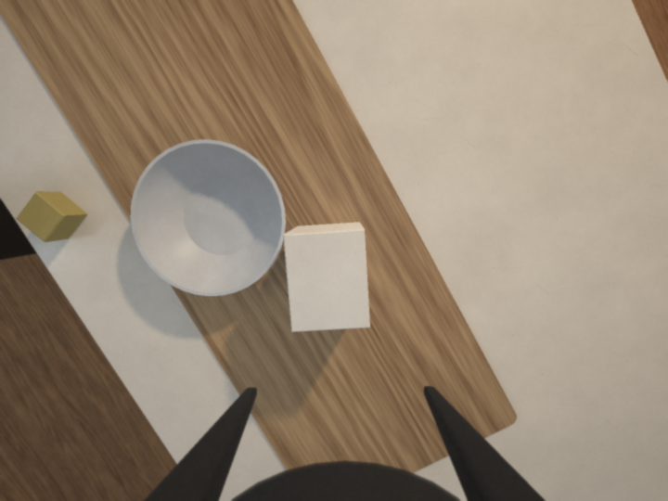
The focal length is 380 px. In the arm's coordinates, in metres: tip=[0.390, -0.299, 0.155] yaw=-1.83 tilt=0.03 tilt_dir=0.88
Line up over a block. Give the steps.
Block: at (51, 215)
Where the gripper would land: (341, 313)
Offset right in the image: about -0.258 m
Offset up in the image: about 0.071 m
Image right, in the arm's axes = (cos(yaw), sin(yaw)) = (cos(-1.83), sin(-1.83)) = (-0.256, -0.967)
Image up, in the arm's axes = (-sin(yaw), cos(yaw)) = (0.967, -0.256)
Move = offset right * image right + offset up * image up = -0.258 * (-0.256, -0.967) + 0.071 * (0.967, -0.256) = (0.135, 0.231) m
Target = tip + move = (0.390, -0.299) + (0.135, 0.231) = (0.525, -0.068) m
Distance to move = sqrt(0.135^2 + 0.231^2) = 0.268 m
Lined up already (within 0.02 m)? 0.268 >= 0.02, so no
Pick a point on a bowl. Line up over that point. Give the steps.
Bowl: at (208, 217)
Where the gripper would land: (341, 313)
Offset right in the image: about -0.127 m
Offset up in the image: about 0.068 m
Image right, in the arm's axes = (cos(yaw), sin(yaw)) = (cos(-1.83), sin(-1.83)) = (-0.256, -0.967)
Image up, in the arm's axes = (-sin(yaw), cos(yaw)) = (0.967, -0.256)
Move = offset right * image right + offset up * image up = -0.127 * (-0.256, -0.967) + 0.068 * (0.967, -0.256) = (0.098, 0.105) m
Target = tip + move = (0.390, -0.299) + (0.098, 0.105) = (0.488, -0.194) m
Distance to move = sqrt(0.098^2 + 0.105^2) = 0.144 m
Lined up already (within 0.02 m)? 0.144 >= 0.02, so no
